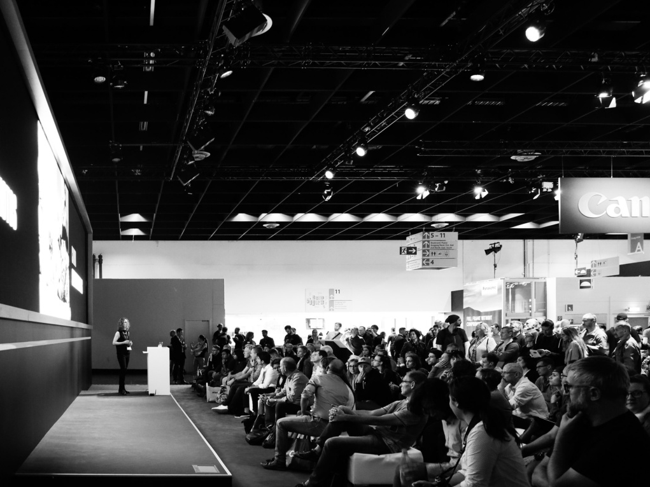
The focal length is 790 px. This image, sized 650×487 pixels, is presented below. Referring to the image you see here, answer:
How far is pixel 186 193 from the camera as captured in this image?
18.5 m

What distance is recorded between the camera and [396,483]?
16.7 feet

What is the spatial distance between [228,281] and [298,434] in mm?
19115

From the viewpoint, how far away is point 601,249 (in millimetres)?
27856

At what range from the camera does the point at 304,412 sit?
25.5 ft

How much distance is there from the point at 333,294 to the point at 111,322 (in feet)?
26.9

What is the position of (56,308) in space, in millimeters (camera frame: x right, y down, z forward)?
(-2821, 685, 8276)

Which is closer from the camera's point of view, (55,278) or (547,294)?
(55,278)

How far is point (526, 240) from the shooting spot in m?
27.6

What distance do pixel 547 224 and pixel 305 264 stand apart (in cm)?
818

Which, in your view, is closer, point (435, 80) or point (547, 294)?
point (435, 80)

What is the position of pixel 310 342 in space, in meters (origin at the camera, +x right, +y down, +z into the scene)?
(-0.30, 2.02, 15.97)

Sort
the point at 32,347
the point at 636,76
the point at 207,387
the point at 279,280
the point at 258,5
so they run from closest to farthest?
1. the point at 32,347
2. the point at 258,5
3. the point at 636,76
4. the point at 207,387
5. the point at 279,280

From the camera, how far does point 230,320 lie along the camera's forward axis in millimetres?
26593

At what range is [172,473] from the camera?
5729 mm

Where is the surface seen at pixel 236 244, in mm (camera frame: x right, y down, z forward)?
(-3017, 32, 26829)

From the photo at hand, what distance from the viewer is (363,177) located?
15.4m

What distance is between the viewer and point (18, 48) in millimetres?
5446

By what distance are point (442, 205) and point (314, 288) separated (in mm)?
7885

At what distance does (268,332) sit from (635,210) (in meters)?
17.7

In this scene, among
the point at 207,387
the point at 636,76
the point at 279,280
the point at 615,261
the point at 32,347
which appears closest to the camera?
the point at 32,347

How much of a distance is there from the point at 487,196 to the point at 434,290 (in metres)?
9.12

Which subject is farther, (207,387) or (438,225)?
(438,225)
